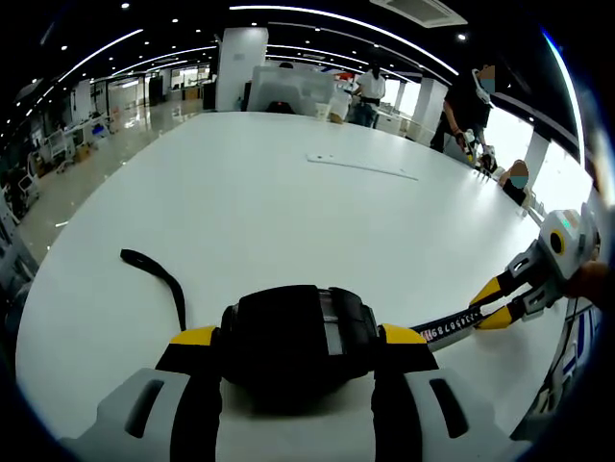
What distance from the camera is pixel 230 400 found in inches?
4.05

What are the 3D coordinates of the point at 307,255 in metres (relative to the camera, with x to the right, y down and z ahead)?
(0.005, 0.023, 0.224)

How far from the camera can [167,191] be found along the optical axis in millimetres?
279

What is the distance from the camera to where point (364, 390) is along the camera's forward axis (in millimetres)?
124

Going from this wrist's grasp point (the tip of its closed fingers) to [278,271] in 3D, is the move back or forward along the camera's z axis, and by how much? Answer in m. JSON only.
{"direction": "forward", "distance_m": 0.087}

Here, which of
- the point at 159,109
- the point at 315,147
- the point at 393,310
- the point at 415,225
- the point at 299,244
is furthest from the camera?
the point at 159,109

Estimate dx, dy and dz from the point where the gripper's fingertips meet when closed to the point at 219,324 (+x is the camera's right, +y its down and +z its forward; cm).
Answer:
(-7.4, 1.8, 3.4)

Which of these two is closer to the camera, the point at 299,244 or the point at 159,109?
the point at 299,244

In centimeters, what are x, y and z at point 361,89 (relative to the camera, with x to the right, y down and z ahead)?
(81.5, -201.2, 222.3)

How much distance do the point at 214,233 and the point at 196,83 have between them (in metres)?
5.864

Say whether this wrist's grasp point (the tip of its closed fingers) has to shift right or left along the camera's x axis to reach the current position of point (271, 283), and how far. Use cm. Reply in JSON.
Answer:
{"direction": "left", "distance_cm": 3.4}

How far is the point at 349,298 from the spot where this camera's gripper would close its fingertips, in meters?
0.042

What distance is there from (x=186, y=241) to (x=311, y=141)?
0.473m

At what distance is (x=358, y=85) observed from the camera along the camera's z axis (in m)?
2.241

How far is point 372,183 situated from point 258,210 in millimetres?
254

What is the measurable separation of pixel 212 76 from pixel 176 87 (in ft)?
3.521

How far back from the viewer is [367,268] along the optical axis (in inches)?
8.76

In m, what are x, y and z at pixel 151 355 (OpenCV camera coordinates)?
(-0.126, 0.100, 0.110)

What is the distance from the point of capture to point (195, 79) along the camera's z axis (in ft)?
11.685

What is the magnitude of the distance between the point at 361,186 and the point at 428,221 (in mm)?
146

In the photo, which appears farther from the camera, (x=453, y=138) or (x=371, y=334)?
(x=453, y=138)

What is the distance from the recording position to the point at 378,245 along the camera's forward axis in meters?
0.254

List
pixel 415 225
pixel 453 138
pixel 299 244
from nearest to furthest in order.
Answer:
1. pixel 299 244
2. pixel 415 225
3. pixel 453 138

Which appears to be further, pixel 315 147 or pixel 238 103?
pixel 238 103

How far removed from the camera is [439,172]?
2.050 ft

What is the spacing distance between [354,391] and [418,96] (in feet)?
22.532

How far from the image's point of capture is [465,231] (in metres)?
0.335
